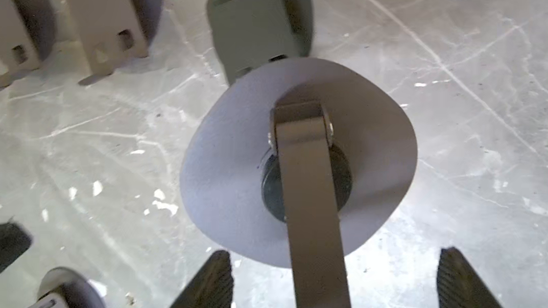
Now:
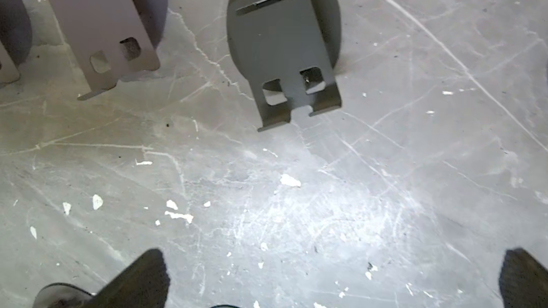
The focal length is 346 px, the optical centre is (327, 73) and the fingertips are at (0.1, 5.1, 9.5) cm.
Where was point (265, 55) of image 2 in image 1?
[238, 44]
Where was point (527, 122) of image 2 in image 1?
[508, 117]
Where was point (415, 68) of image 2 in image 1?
[386, 59]
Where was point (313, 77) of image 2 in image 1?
[282, 66]
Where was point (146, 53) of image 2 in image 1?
[138, 44]
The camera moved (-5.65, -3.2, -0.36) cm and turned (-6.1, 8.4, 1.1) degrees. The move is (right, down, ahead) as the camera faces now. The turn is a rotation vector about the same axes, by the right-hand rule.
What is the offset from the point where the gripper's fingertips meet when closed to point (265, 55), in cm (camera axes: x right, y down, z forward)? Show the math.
In image 1: (238, 44)
Lens distortion: small
Without the rotation = (238, 44) rotated by (6.1, -8.4, -1.1) degrees = (179, 6)
Parallax in x = 179 - 265 = -86 px
Pixels from centre = 179 - 327 = -148 px
Depth = (focal length * move right - pixels from centre * move ahead) / parallax = (346 * (-5.65) - (-148) * (-0.36)) / (-86) = (-1954.9 - 53.28) / (-86) = -2008.18 / (-86) = 23.4 cm
Right of the camera = (x - centre x) * depth / focal length = (265 - 327) * 23.4 / 346 = -4.2 cm
Down from the camera = (y - centre y) * depth / focal length = (55 - 73) * 23.4 / 346 = -1.2 cm
Offset = (right, down, depth) - fingertips = (-4.2, -1.2, 23.4) - (0.1, 5.1, 9.5) = (-4.3, -6.3, 13.9) cm
Would closing now pinch that exact spot? no
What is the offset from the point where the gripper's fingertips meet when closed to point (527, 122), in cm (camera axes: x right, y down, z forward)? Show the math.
In image 1: (508, 117)
Lens distortion: small
Without the rotation = (508, 117) rotated by (6.1, -8.4, -1.1) degrees = (447, 76)
Parallax in x = 447 - 527 = -80 px
Pixels from centre = 447 - 327 = 120 px
Depth = (focal length * move right - pixels from centre * move ahead) / parallax = (346 * (-5.65) - 120 * (-0.36)) / (-80) = (-1954.9 - (-43.2)) / (-80) = -1911.7 / (-80) = 23.9 cm
Right of the camera ≈ 13.8 cm
Down from the camera ≈ 3.2 cm
Offset = (right, down, depth) - fingertips = (13.8, 3.2, 23.9) - (0.1, 5.1, 9.5) = (13.7, -1.9, 14.4) cm
Would closing now pinch that exact spot? no
